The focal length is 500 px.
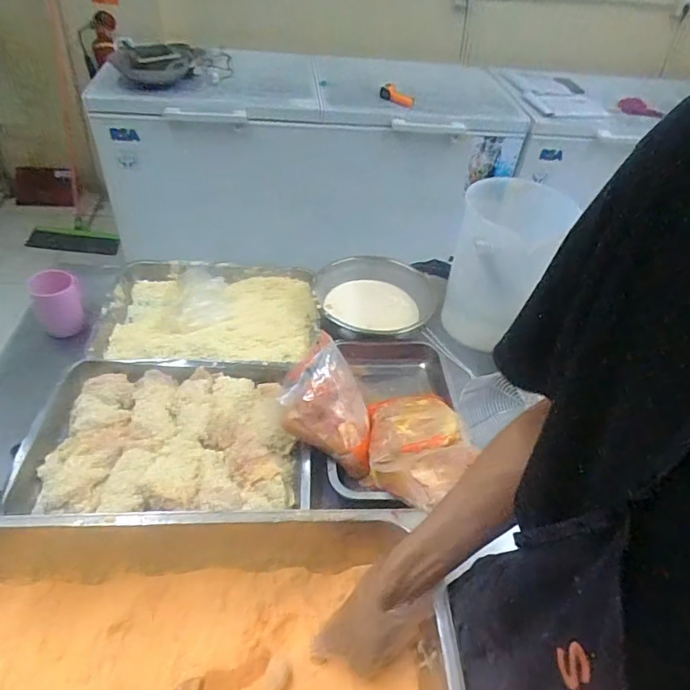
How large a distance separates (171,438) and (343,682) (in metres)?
0.38

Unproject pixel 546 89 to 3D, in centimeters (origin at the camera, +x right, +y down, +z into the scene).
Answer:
(74.2, -93.9, 182.6)

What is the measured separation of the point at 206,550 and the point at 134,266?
634 millimetres

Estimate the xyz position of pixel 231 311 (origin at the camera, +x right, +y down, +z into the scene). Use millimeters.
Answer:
(-206, -61, 901)

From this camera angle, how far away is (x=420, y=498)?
635 millimetres

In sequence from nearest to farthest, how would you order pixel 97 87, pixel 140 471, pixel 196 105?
pixel 140 471 < pixel 97 87 < pixel 196 105

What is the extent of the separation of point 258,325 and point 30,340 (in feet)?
1.26

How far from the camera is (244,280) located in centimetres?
99.0

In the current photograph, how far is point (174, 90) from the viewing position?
1696mm

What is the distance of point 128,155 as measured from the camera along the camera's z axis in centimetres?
187.5

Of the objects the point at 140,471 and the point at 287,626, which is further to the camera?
the point at 140,471

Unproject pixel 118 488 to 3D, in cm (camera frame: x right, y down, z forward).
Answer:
(-29.0, 18.3, 63.4)

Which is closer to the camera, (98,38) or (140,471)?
(140,471)

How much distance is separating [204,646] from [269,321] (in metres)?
0.54

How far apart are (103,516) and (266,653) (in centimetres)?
23.0

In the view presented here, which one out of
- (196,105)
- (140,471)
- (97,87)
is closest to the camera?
(140,471)

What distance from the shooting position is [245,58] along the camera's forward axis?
186.1 cm

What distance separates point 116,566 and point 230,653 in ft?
0.54

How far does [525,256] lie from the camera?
831 mm

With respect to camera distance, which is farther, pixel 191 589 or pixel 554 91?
pixel 554 91

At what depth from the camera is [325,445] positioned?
68.1cm

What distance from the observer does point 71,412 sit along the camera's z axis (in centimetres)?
73.4

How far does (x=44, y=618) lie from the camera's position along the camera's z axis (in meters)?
0.55
